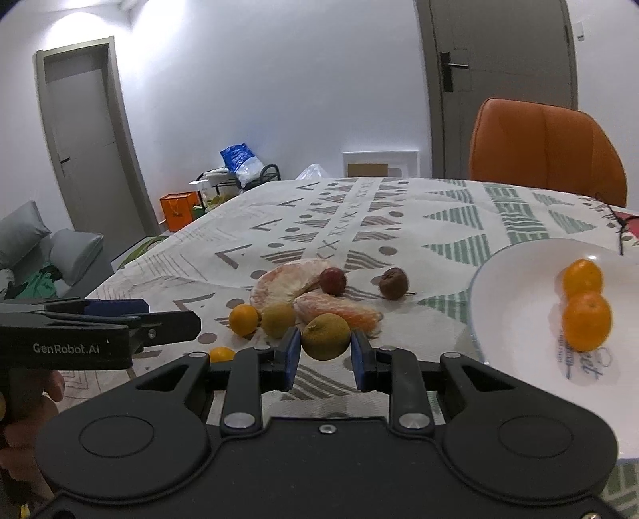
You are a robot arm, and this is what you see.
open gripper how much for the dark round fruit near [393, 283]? 2.6cm.
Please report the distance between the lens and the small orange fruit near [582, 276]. 16.9cm.
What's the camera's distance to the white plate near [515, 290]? 19.8cm.
